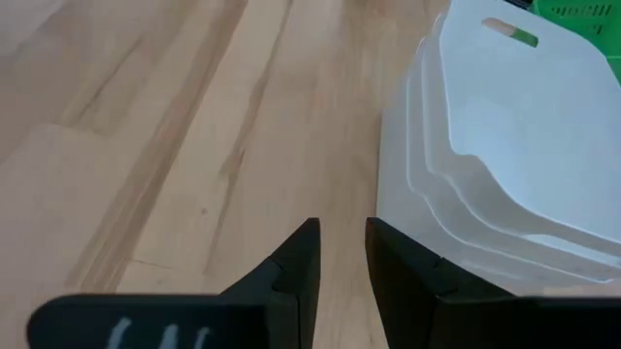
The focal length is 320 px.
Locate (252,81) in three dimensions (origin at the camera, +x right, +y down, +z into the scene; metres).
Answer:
(-0.054, -0.087, 0.290)

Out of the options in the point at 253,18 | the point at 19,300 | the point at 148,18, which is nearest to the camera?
the point at 19,300

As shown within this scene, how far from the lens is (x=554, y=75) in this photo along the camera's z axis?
0.27 m

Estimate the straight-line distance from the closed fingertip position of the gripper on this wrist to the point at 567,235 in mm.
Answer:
119

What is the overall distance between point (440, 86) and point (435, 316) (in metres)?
0.17

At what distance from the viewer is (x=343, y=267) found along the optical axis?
228 mm

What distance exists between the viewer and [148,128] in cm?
23.6

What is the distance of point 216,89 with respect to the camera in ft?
0.90

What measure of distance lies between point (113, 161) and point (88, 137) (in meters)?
0.03

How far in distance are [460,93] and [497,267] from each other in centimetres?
18.0

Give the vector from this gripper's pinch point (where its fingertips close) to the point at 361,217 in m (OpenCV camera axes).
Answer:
(0.029, 0.014, 0.144)

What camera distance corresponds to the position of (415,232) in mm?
191

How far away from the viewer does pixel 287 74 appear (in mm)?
308

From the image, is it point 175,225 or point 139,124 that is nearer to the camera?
point 175,225

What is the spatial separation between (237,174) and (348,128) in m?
0.12

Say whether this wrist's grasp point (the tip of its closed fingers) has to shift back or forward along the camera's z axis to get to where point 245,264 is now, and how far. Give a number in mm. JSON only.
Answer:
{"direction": "forward", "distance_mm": 100}

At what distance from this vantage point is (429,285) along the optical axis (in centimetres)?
6.2

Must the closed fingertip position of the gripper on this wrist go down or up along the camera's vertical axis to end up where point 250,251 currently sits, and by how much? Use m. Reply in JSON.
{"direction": "down", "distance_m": 0.032}

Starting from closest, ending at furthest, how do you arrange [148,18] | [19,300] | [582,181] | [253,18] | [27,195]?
[19,300] < [27,195] < [582,181] < [148,18] < [253,18]

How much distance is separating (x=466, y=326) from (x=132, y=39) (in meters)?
0.32

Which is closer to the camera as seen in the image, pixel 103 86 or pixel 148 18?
pixel 103 86

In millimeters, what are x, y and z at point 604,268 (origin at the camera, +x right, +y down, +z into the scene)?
(158, 49, 168)

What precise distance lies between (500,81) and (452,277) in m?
0.29

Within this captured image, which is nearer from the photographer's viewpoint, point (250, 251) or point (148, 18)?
point (250, 251)

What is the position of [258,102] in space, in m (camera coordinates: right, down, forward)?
(-0.047, -0.066, 0.280)

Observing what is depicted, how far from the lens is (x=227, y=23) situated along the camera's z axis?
319mm

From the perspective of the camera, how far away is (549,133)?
26.4 cm
